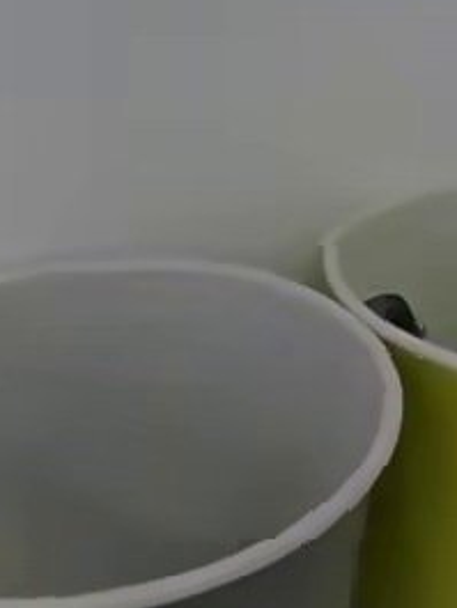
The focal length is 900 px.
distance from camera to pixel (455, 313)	469 millimeters
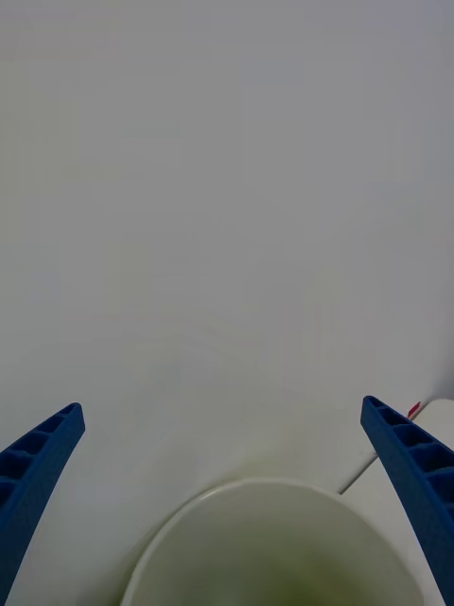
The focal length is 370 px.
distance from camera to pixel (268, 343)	321 millimeters
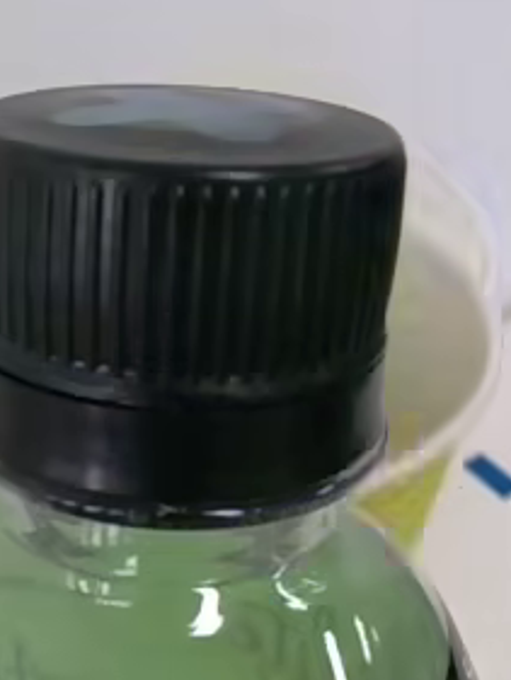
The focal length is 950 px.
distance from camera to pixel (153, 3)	426 millimeters
